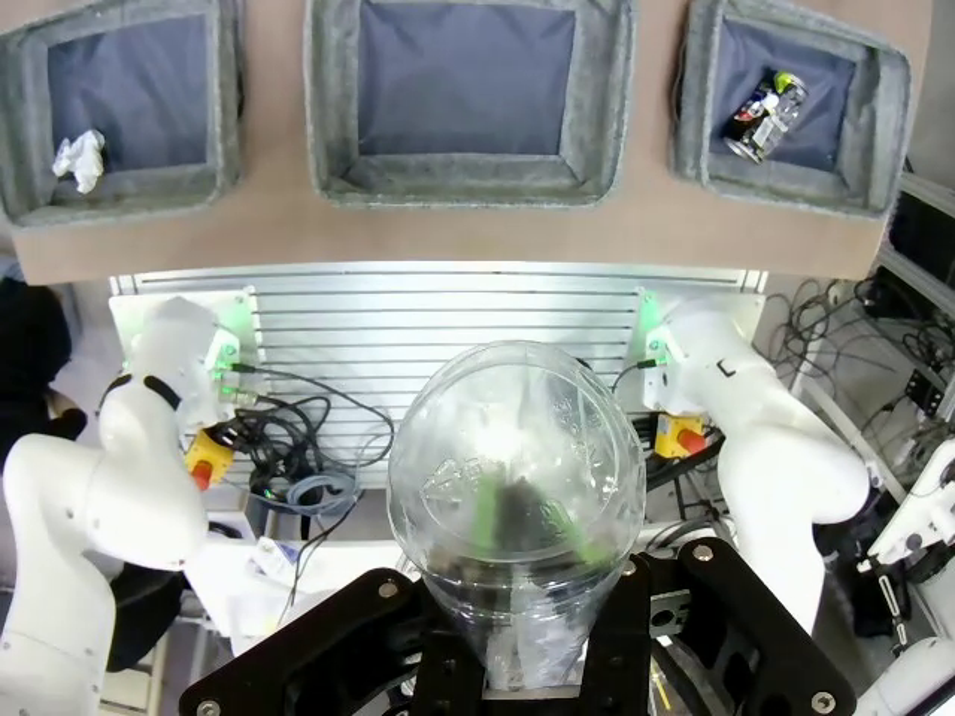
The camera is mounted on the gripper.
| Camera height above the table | 549 mm |
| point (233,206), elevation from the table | 0 mm |
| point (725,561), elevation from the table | 497 mm |
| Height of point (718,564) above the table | 498 mm |
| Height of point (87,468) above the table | 219 mm |
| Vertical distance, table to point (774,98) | 30 mm |
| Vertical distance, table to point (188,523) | 234 mm |
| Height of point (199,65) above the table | 0 mm |
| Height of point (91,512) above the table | 259 mm |
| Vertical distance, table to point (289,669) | 514 mm |
